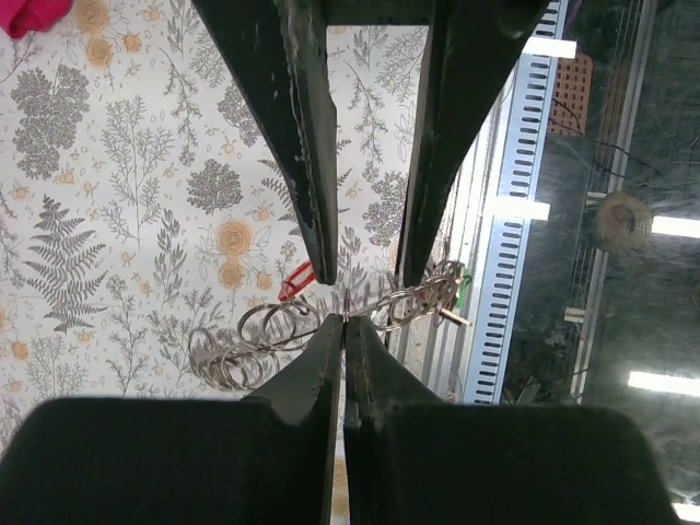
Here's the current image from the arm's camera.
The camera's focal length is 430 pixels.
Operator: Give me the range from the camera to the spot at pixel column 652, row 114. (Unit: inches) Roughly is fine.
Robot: 17 in
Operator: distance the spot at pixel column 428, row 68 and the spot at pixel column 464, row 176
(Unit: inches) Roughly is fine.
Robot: 15 in
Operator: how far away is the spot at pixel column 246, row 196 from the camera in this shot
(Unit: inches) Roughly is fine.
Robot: 18 in
